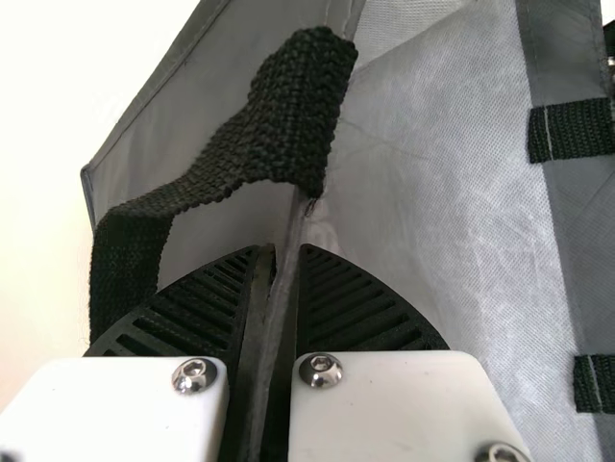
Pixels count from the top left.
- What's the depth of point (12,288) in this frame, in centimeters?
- 37.5 centimeters
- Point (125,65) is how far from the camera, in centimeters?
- 50.7 centimeters
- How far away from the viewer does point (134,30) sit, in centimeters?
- 48.1 centimeters
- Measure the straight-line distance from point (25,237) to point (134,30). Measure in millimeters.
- 288 millimeters
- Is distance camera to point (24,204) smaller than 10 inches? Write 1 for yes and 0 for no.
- 0
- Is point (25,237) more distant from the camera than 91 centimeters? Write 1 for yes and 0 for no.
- 0
